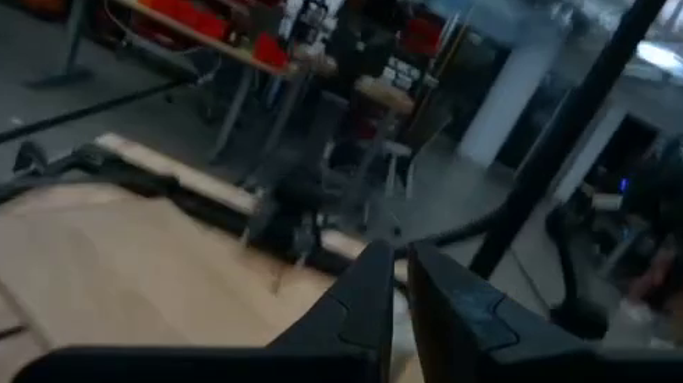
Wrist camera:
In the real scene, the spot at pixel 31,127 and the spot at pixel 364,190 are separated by 2.07 meters, point to point.
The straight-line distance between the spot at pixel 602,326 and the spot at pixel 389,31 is 0.69 meters.
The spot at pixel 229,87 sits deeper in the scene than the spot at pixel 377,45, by 3.00 meters.
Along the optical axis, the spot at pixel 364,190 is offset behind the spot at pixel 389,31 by 2.78 meters.
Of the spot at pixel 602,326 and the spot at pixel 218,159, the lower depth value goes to the spot at pixel 602,326.
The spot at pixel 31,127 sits 2.49 meters from the camera.
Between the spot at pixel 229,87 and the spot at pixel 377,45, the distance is 3.20 meters.
